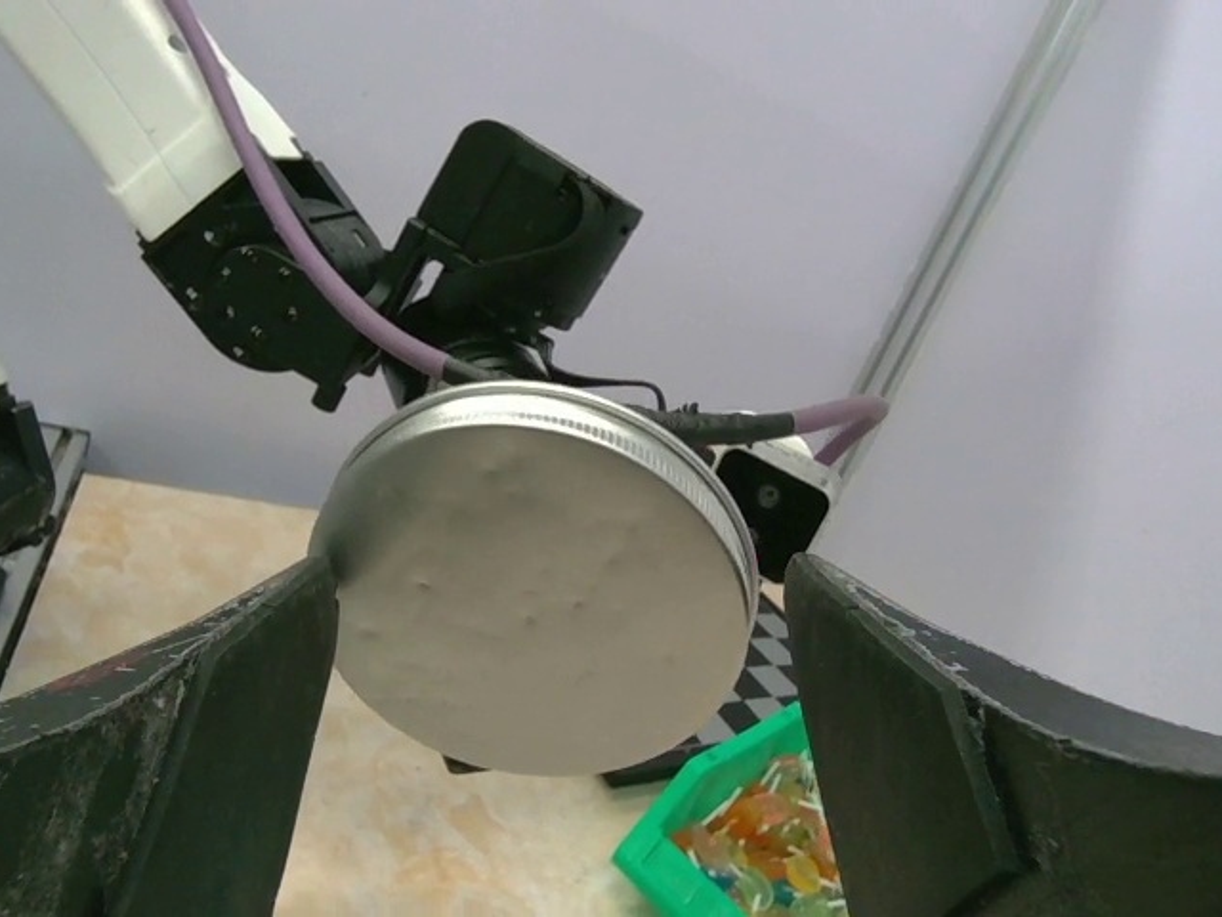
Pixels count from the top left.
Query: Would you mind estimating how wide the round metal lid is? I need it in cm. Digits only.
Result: 7.6
